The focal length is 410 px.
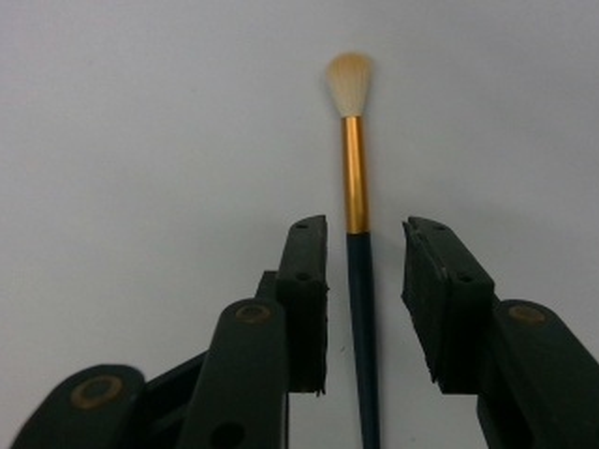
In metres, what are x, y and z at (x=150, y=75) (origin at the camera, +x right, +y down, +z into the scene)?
(-0.046, -0.047, 0.131)

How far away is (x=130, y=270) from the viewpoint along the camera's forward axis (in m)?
0.143

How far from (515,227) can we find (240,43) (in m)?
0.103

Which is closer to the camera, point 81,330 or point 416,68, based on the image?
point 416,68

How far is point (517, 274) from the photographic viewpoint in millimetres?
126

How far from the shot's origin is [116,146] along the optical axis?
0.136 m

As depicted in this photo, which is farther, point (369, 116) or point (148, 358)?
point (148, 358)

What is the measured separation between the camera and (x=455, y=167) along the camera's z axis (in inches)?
4.86

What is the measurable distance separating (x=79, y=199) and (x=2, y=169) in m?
0.027

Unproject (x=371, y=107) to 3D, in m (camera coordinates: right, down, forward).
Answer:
(0.022, -0.036, 0.124)

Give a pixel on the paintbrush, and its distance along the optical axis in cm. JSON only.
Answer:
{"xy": [358, 178], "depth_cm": 12.1}

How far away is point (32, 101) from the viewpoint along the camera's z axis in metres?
0.138

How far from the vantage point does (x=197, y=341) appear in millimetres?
144

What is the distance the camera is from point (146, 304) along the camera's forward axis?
144 millimetres

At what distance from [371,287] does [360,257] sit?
1.1 cm

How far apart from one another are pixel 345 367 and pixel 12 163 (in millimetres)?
131

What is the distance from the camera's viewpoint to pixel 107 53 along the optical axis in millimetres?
132
